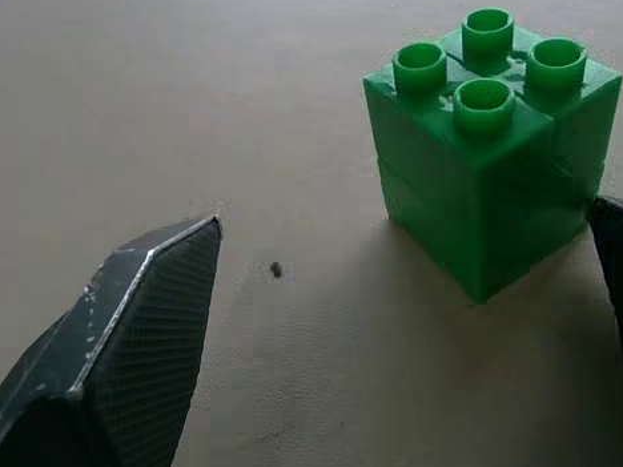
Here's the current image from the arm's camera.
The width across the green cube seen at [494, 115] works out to 53 mm.
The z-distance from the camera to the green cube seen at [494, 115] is 84 mm.
